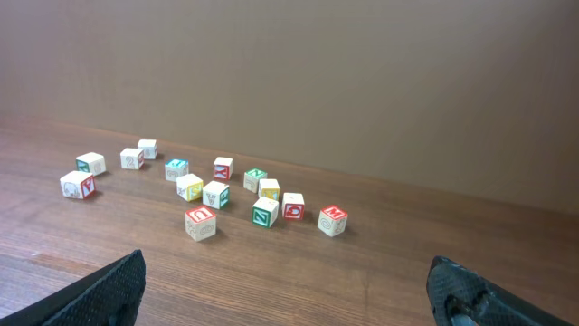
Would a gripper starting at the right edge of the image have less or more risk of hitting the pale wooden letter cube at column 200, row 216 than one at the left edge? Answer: less
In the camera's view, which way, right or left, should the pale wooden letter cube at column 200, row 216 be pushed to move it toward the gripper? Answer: right
